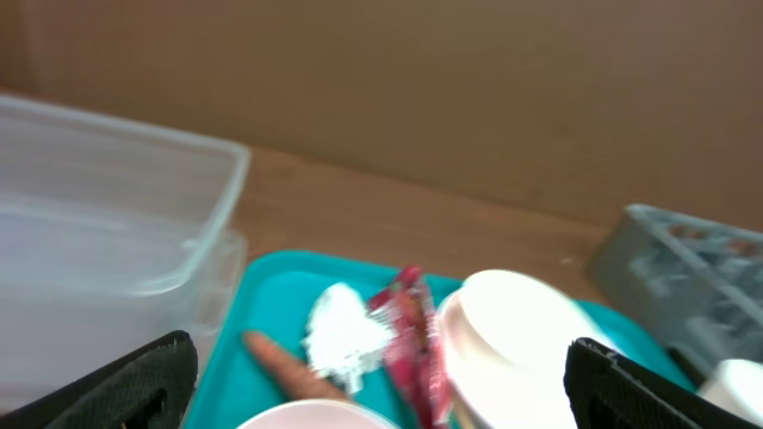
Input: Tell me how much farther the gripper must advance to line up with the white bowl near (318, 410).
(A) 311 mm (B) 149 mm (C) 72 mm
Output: (C) 72 mm
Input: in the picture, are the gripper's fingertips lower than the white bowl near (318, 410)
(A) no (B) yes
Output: (A) no
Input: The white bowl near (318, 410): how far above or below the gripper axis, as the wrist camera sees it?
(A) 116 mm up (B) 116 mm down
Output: (B) 116 mm down
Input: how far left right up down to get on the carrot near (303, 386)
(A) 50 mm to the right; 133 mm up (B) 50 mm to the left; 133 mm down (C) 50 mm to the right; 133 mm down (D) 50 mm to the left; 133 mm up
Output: (B) 50 mm to the left; 133 mm down
